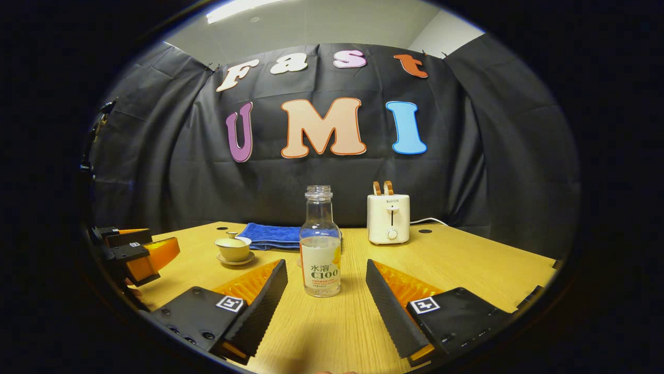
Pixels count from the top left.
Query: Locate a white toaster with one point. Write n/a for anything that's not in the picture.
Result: (389,218)
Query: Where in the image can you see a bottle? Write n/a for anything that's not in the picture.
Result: (320,245)
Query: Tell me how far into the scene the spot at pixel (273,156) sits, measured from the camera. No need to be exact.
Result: 71 centimeters.
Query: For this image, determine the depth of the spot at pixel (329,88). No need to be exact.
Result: 69 centimeters.
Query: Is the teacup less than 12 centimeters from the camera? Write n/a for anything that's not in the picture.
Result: Nope.
